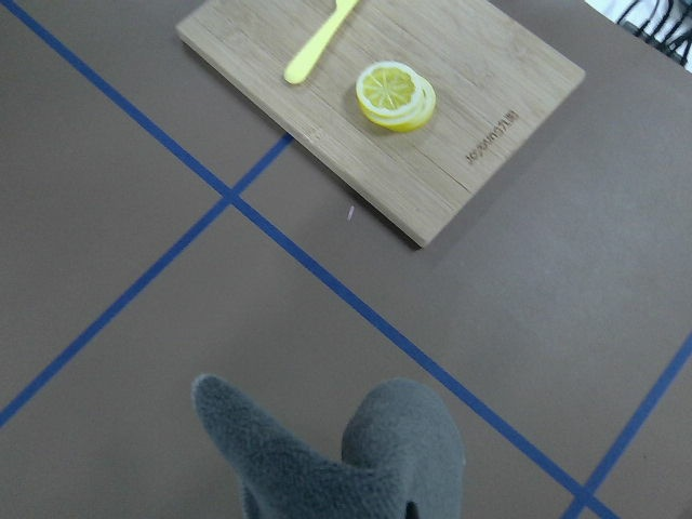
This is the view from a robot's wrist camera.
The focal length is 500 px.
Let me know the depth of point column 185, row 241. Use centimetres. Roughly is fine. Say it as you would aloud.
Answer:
Forty-five centimetres
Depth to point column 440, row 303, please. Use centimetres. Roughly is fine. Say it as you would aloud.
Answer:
Forty-three centimetres
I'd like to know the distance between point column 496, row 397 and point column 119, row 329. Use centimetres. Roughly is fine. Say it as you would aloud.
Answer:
Thirty-two centimetres
